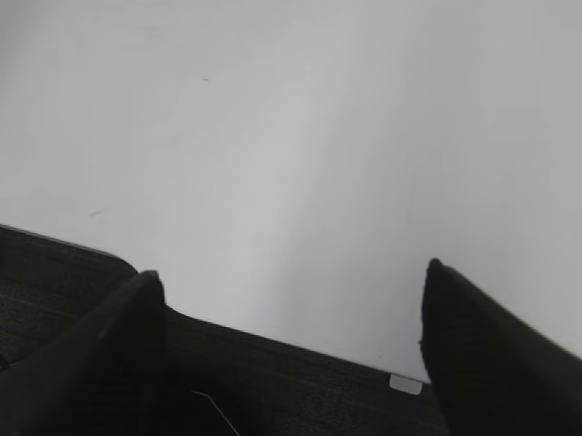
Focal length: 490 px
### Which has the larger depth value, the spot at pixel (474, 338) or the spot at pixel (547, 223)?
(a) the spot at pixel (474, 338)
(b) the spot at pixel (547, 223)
(b)

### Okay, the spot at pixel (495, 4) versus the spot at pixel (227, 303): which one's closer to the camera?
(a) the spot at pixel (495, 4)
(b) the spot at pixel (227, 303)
(b)

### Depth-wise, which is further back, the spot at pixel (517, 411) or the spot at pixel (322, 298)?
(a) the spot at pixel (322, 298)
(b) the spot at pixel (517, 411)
(a)

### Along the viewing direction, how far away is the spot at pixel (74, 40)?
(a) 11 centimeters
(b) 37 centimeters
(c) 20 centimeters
(b)

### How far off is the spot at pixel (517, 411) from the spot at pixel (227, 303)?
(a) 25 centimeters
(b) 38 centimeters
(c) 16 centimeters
(a)

